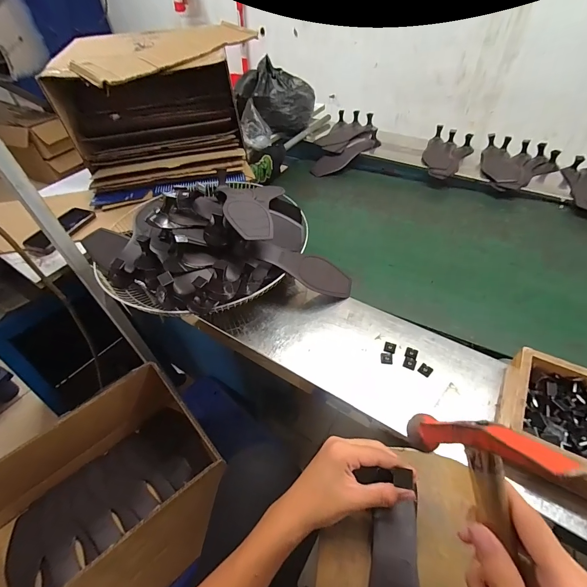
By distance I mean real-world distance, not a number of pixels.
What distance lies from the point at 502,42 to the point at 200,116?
4.939 feet

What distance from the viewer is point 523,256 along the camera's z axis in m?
0.733

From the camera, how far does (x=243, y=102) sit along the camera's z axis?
3.820ft

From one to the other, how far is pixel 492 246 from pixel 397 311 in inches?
12.98

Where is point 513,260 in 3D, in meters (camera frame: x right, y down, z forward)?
(0.501, -0.076, 0.728)

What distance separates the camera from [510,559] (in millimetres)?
213

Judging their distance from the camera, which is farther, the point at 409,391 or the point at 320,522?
the point at 409,391

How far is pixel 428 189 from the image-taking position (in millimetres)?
958

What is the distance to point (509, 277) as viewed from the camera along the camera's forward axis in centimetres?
67.5

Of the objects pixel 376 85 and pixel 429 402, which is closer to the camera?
pixel 429 402

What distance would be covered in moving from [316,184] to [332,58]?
147.7 cm

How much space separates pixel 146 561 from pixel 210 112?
1177mm

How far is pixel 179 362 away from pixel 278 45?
7.104ft

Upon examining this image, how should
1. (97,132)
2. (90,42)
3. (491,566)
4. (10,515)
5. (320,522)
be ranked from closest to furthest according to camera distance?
(491,566), (320,522), (10,515), (90,42), (97,132)

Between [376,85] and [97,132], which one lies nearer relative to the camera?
[97,132]

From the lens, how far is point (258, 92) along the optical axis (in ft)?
3.765

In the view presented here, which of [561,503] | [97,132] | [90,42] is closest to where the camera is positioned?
[561,503]

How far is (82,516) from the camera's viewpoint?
2.380 feet

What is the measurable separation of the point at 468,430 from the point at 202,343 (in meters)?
0.906

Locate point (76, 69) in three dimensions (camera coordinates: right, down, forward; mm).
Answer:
(-559, -577, 821)

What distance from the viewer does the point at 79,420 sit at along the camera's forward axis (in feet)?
2.327

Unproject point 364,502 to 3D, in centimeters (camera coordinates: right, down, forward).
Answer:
(7.2, 21.3, 32.5)

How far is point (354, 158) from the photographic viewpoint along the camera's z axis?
1.108 m
